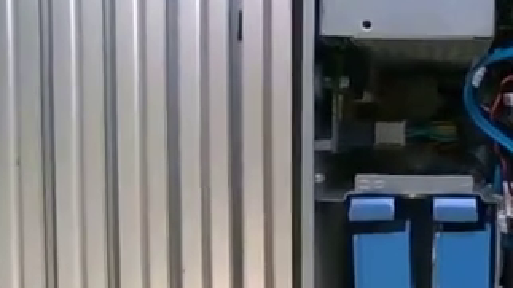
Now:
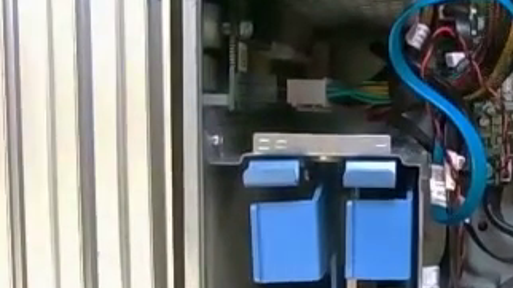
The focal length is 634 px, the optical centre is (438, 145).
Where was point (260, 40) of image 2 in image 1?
[353, 91]
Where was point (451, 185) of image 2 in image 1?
[512, 213]
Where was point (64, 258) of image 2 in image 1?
[154, 275]
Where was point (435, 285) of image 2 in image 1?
out of view
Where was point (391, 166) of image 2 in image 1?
[472, 202]
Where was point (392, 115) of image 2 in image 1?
[458, 150]
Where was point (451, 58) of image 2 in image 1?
[509, 97]
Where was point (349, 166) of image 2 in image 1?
[437, 202]
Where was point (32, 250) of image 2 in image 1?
[126, 267]
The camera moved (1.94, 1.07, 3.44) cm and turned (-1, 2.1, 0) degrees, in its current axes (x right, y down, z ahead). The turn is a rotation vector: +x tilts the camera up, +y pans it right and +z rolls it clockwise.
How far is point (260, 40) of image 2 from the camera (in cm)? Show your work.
Same point in image 1: (353, 91)
Lens distortion: small
With the camera's turn undone = (353, 91) rotated by (1, -2.1, 0) degrees = (329, 79)
Shift in x = 329 − 260 = 69 px
Pixels from centre = 329 − 438 = -109 px
Depth = (focal length × move right − pixels from centre × move ahead) / shift = (634 × 1.94 − (-109) × 3.44) / 69 = (1229.96 − (-374.96)) / 69 = 1604.92 / 69 = 23.3 cm
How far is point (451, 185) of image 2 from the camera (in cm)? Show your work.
Same point in image 1: (512, 213)
Lens distortion: small
With the camera's turn undone = (512, 213) rotated by (1, -2.1, 0) degrees = (488, 202)
Shift in x = 488 − 451 = 37 px
Pixels from centre = 488 − 438 = 50 px
Depth = (focal length × move right − pixels from centre × move ahead) / shift = (634 × 1.94 − 50 × 3.44) / 37 = (1229.96 − 172) / 37 = 1057.96 / 37 = 28.6 cm
